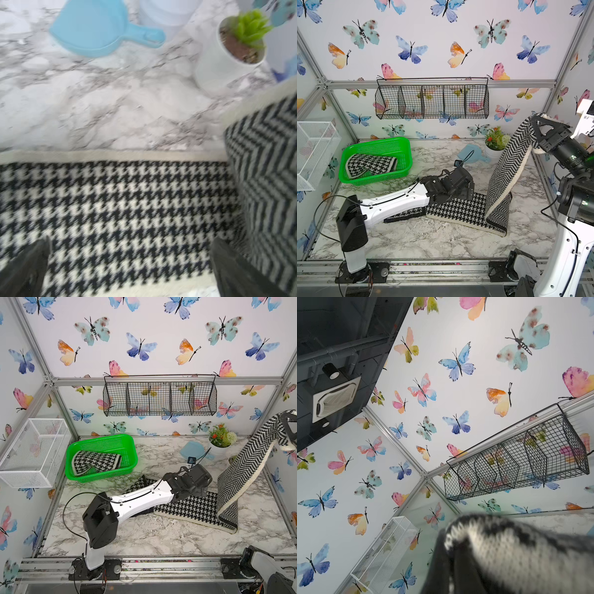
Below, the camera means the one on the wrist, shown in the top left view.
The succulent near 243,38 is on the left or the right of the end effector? My answer: right.
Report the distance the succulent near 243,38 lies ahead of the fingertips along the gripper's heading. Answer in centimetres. 24.1 centimetres from the fingertips.
